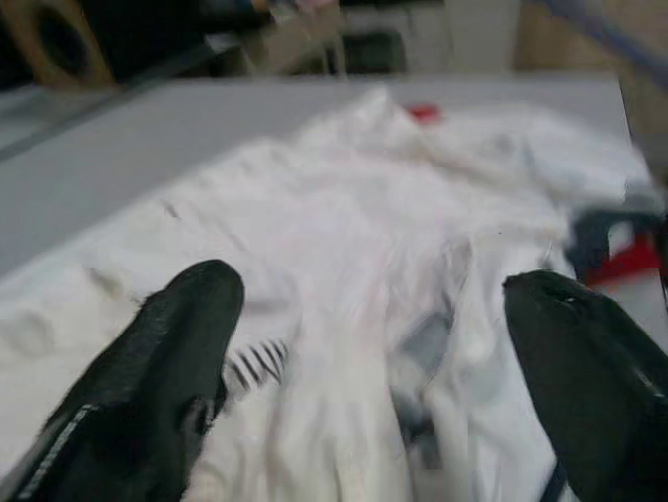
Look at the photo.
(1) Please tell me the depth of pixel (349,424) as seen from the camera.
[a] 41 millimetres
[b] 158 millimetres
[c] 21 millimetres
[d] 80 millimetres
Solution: [b]
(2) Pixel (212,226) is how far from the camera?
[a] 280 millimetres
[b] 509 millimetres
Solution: [a]
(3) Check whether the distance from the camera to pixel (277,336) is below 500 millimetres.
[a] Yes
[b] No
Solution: [a]
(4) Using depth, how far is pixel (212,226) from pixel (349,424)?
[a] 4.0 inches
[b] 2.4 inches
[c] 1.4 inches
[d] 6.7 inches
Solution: [d]
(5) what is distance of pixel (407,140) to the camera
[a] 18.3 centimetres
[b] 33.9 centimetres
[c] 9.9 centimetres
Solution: [b]
